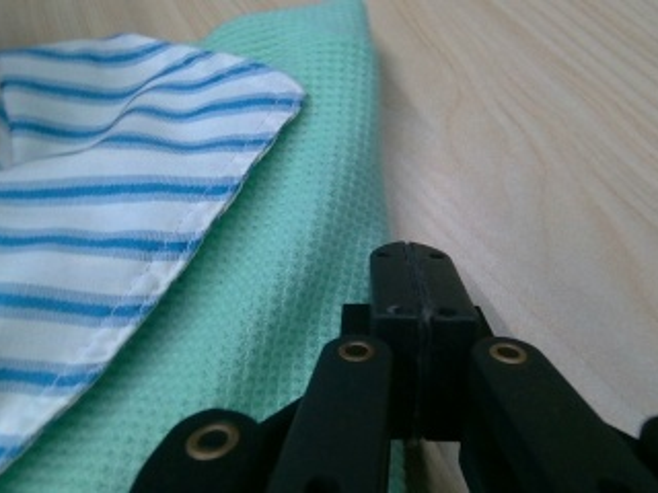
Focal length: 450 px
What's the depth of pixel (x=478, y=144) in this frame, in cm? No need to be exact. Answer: About 13 cm.
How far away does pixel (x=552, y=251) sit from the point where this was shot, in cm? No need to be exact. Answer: 11 cm or so.
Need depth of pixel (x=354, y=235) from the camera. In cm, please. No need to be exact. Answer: Depth: 10 cm.
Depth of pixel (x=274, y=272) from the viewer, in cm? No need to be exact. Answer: Pixel (x=274, y=272) sits about 9 cm away.
